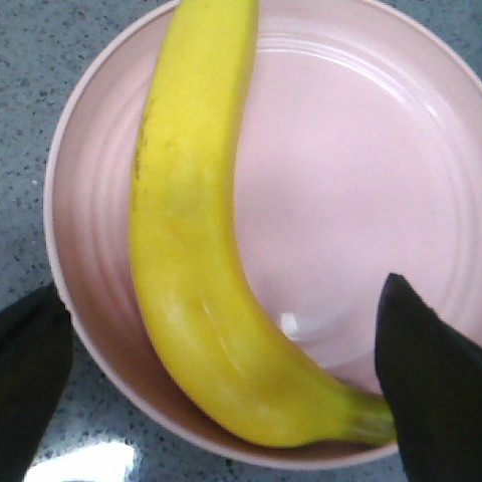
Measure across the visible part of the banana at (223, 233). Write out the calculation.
Physical size ≈ 15.3 cm
Edges: (162, 44), (292, 446)
Apparent size = √((292 − 162)² + (446 − 44)²) = 422 px
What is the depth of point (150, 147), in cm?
17.6
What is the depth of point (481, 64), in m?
0.252
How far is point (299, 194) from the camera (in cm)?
22.1
